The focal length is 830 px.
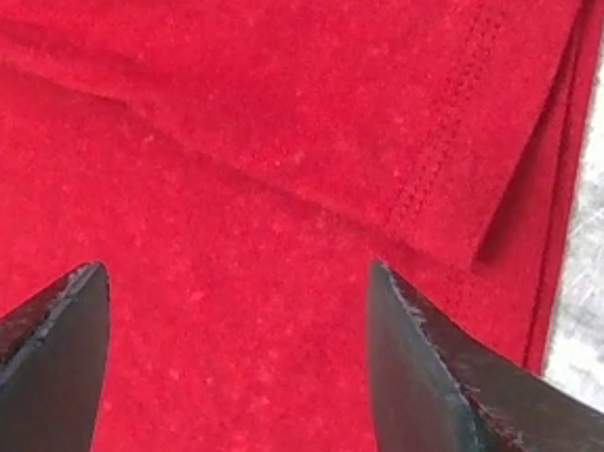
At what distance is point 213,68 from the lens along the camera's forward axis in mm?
250

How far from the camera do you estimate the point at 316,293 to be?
0.25 m

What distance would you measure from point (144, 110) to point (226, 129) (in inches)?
1.05

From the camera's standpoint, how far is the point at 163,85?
0.26m

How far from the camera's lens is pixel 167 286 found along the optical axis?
268mm

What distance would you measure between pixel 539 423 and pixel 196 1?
0.642ft

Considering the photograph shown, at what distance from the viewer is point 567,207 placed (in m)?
0.23

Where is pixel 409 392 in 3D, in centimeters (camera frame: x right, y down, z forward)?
(1.3, 2.1, 10.5)

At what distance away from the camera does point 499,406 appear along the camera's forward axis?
0.09m

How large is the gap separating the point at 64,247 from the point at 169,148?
5.3cm

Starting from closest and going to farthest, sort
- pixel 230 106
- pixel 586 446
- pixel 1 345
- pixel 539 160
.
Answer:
pixel 586 446, pixel 1 345, pixel 539 160, pixel 230 106

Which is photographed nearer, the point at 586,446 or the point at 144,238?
the point at 586,446

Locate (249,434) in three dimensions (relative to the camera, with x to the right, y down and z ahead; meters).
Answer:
(-0.017, 0.066, 0.265)

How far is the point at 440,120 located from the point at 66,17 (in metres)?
0.13

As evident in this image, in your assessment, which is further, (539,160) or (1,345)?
(539,160)

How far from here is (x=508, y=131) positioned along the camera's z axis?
0.732ft

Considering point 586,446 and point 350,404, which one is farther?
point 350,404

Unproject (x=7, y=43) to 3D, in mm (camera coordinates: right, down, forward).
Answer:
(-99, -61, 269)

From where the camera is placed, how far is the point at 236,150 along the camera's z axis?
0.25 meters

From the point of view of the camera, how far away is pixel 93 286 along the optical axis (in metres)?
0.14

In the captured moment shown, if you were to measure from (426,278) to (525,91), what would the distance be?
0.194 ft

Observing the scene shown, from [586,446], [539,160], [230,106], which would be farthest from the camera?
[230,106]

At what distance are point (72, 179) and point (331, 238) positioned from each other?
9.1 cm
